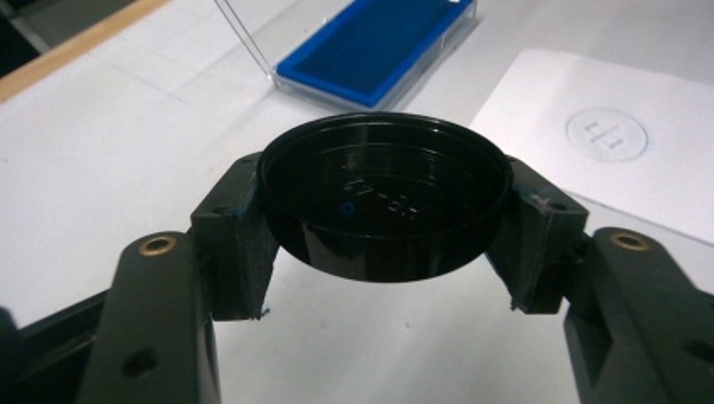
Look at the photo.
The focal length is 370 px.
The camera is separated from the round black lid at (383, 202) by 0.10 metres.
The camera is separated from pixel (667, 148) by 0.19 metres.
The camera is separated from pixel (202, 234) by 0.07 metres.
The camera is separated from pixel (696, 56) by 0.22 metres.
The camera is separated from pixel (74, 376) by 0.06 metres.
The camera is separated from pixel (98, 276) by 0.19 metres.
